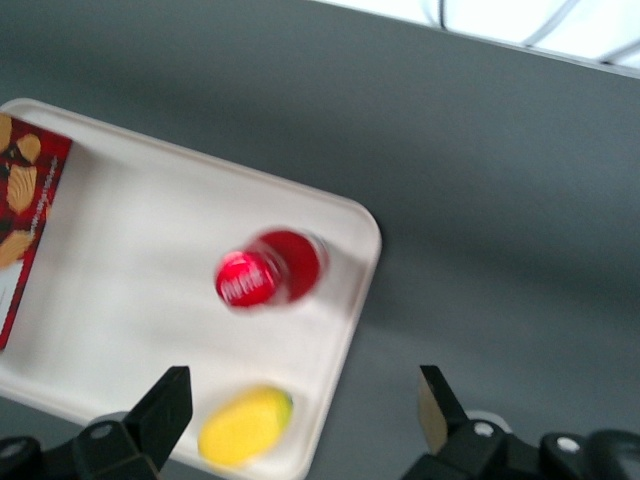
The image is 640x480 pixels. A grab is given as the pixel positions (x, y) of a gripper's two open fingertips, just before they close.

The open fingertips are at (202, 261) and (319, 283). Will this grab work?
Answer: Yes

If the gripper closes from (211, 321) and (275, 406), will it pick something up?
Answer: No

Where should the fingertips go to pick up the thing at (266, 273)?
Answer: [[246, 229], [274, 328]]

